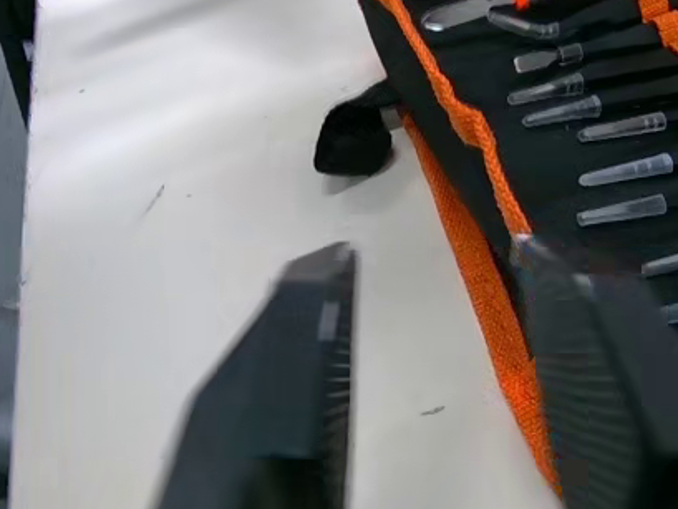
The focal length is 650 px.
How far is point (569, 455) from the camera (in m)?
0.077
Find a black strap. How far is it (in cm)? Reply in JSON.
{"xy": [352, 146], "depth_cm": 20.2}
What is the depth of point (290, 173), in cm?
20.9
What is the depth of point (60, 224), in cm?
20.9
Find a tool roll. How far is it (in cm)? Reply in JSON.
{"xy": [647, 75], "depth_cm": 21.2}
